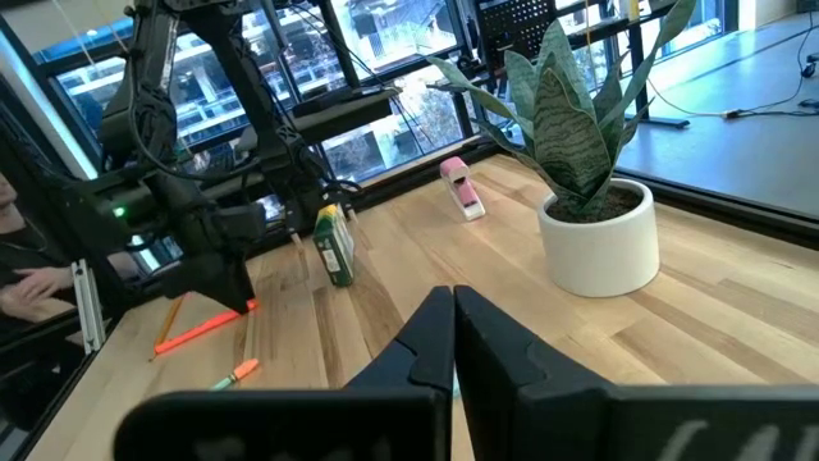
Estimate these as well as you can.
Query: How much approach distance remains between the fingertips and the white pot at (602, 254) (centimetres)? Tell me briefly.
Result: Approx. 21.9 cm.
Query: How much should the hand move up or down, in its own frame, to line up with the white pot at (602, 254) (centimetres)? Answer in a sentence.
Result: The gripper should go 8.1 cm down.
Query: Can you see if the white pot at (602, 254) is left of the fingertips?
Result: No.
